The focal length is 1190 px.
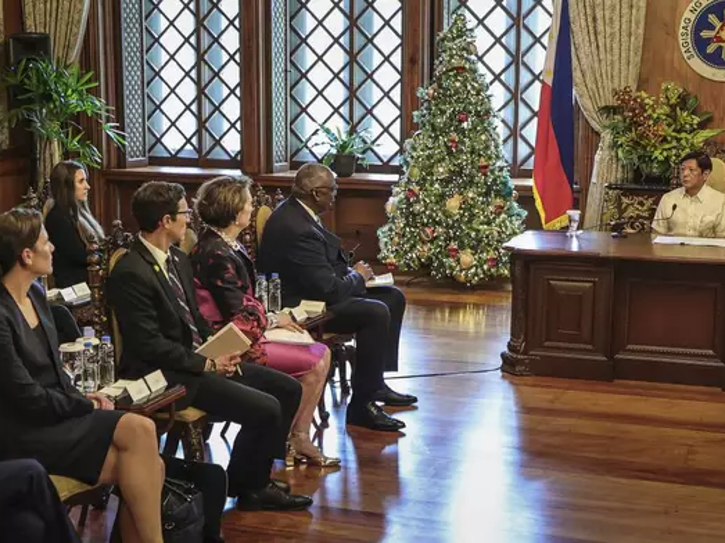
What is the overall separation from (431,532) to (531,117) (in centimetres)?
644

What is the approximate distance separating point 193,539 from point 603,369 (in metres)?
3.28

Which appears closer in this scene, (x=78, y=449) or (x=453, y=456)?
(x=78, y=449)

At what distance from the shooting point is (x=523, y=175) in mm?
10399

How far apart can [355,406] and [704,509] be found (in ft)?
5.88

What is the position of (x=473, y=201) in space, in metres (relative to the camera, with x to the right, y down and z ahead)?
(0.88, -0.56, 9.40)

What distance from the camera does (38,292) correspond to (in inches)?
148

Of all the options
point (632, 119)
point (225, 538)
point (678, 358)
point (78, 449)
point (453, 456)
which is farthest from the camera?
point (632, 119)

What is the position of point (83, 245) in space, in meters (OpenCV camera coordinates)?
(-1.46, -0.13, 6.26)

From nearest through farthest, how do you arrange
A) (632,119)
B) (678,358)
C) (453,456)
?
1. (453,456)
2. (678,358)
3. (632,119)

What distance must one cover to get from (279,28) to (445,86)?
208cm

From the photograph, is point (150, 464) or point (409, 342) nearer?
point (150, 464)

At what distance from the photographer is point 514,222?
9.47 m

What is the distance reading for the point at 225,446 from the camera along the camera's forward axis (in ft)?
18.0

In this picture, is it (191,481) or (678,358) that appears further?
(678,358)

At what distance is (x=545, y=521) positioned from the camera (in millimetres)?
4563

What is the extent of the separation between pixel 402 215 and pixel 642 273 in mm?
3320

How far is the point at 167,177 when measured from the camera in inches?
430

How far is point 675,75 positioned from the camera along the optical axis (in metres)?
9.28

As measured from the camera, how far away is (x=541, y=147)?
895cm

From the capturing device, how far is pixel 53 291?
5.66 metres

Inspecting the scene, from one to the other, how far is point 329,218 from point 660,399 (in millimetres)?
4797

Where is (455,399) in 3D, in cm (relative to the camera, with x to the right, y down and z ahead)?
(49, 68, 629)
